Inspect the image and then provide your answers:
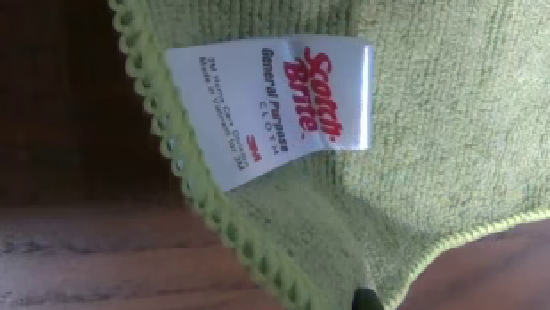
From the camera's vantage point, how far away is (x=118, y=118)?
9.2 cm

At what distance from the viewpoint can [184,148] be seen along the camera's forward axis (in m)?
0.091

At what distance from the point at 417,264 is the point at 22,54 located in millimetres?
99

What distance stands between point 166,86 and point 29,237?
0.105ft

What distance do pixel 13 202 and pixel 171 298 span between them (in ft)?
0.119

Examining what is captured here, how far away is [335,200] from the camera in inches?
4.79

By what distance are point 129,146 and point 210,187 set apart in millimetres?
15

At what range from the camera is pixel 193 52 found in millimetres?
89

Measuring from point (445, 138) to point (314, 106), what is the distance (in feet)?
0.127

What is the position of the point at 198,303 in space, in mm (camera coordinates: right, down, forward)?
(-15, 29, 117)

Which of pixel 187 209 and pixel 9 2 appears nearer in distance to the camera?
pixel 9 2

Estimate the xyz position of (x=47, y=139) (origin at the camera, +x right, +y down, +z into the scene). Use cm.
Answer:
(-3.3, -0.2, 8.8)

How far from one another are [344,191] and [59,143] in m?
0.058

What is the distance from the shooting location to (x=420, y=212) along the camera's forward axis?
0.444ft

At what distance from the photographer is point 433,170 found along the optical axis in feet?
0.429

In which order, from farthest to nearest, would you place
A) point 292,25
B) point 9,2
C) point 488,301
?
point 488,301
point 292,25
point 9,2

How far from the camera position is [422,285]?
155mm

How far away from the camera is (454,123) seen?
128 mm

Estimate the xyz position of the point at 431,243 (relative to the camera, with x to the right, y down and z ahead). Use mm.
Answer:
(39, 22, 141)

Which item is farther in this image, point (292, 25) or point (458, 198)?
point (458, 198)

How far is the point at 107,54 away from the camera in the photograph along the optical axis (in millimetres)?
86

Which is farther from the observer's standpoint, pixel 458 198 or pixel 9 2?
pixel 458 198

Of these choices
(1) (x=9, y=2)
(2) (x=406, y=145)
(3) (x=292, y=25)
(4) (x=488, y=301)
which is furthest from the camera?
(4) (x=488, y=301)
